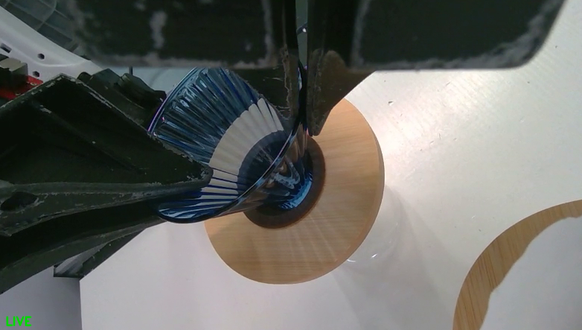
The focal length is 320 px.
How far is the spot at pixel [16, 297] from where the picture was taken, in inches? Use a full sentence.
The spot at pixel [16, 297] is at a depth of 18.6in.
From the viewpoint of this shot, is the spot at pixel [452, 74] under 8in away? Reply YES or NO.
NO
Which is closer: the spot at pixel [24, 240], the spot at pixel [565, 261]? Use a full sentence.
In the depth comparison of the spot at pixel [24, 240] and the spot at pixel [565, 261], the closer one is the spot at pixel [565, 261].
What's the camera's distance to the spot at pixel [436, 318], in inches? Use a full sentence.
Measured from the camera, the spot at pixel [436, 318] is 9.7in away.
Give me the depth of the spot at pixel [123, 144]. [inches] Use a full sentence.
The distance from the camera to the spot at pixel [123, 144] is 5.9in.
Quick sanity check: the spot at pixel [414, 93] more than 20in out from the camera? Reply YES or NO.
NO
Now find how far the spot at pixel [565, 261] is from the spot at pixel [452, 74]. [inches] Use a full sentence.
The spot at pixel [565, 261] lies at a distance from the spot at pixel [452, 74] of about 10.9in.
